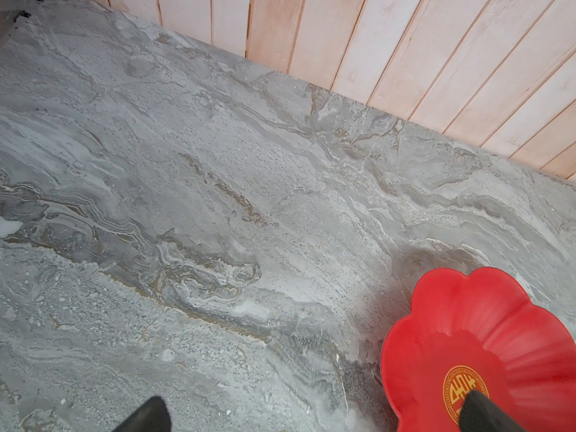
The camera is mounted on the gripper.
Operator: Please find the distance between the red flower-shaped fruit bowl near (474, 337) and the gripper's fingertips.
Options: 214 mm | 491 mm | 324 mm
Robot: 324 mm
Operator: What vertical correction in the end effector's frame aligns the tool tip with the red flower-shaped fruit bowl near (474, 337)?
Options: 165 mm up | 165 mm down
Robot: 165 mm down
